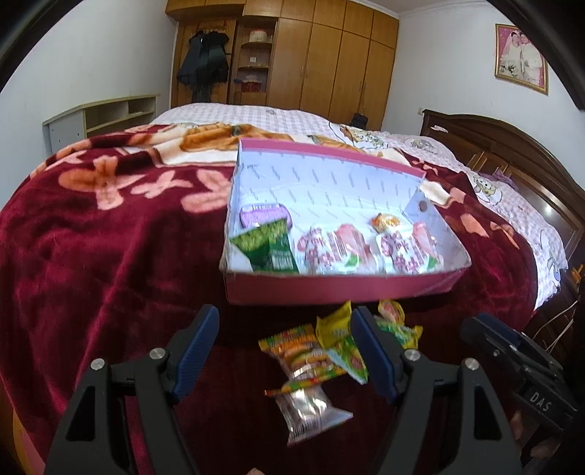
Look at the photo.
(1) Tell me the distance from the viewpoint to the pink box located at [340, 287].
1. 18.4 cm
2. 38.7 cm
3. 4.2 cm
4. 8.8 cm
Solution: 1. 18.4 cm
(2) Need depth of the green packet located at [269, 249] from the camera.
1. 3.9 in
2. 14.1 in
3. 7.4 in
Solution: 3. 7.4 in
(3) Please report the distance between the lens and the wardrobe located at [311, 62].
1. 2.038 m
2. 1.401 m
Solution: 1. 2.038 m
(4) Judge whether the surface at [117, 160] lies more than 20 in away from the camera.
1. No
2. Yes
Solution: 1. No
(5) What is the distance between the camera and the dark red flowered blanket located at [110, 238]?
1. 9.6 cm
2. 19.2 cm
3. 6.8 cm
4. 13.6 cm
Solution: 2. 19.2 cm
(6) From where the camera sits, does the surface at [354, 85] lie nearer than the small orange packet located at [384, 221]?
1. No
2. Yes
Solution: 1. No
